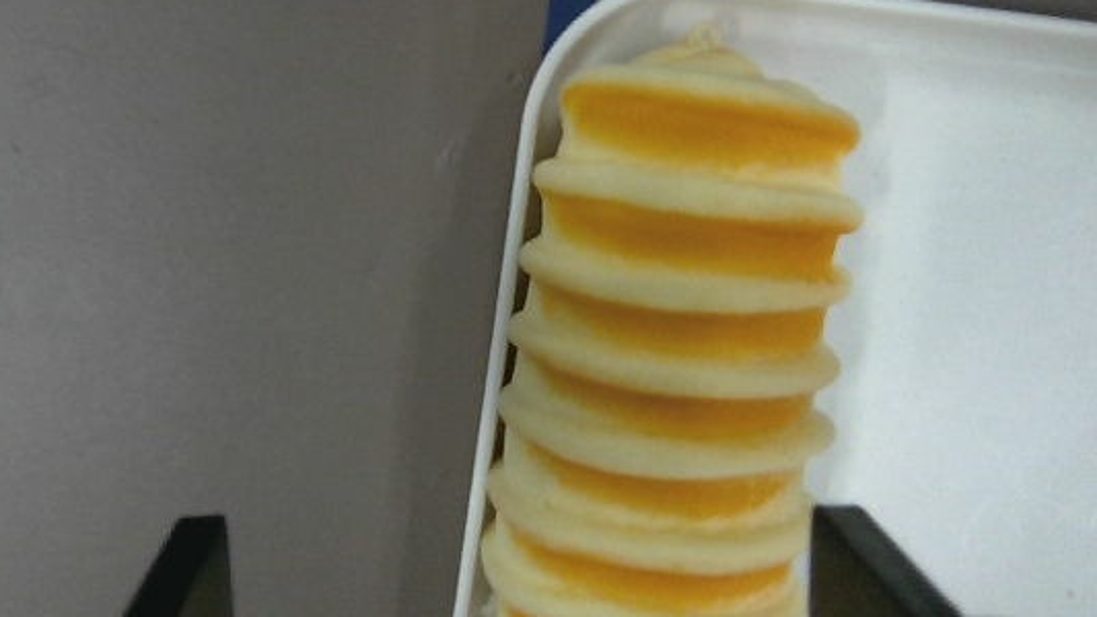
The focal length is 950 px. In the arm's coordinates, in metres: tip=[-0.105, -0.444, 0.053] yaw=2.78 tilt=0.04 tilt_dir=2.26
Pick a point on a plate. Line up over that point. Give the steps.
Plate: at (962, 334)
Going straight down, the gripper lands at: (495, 448)
Error right in the picture ~ 0.110 m
Error up in the picture ~ 0.018 m
Picture right, in the arm's axes = (cos(yaw), sin(yaw)) = (cos(2.78), sin(2.78)) = (-0.935, 0.354)
Picture up, in the arm's axes = (-sin(yaw), cos(yaw)) = (-0.354, -0.935)
Move = error right * picture right + error up * picture up = 0.110 * (-0.935, 0.354) + 0.018 * (-0.354, -0.935) = (-0.109, 0.022) m
Target = tip + move = (-0.105, -0.444) + (-0.109, 0.022) = (-0.214, -0.422) m
Distance to move = sqrt((-0.109)**2 + 0.022**2) = 0.111 m
Lined up before the move (within 0.02 m)? 0.111 >= 0.02, so no
